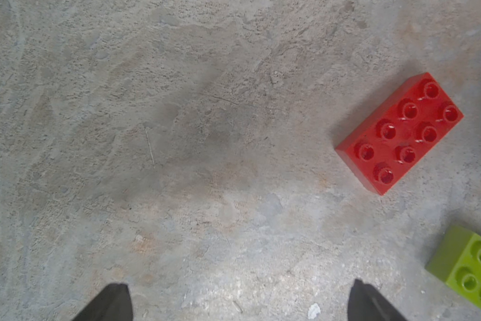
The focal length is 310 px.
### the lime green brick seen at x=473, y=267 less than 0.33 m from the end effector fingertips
yes

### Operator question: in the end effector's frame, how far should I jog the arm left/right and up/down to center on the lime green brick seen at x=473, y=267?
0.128 m right and 0.058 m down

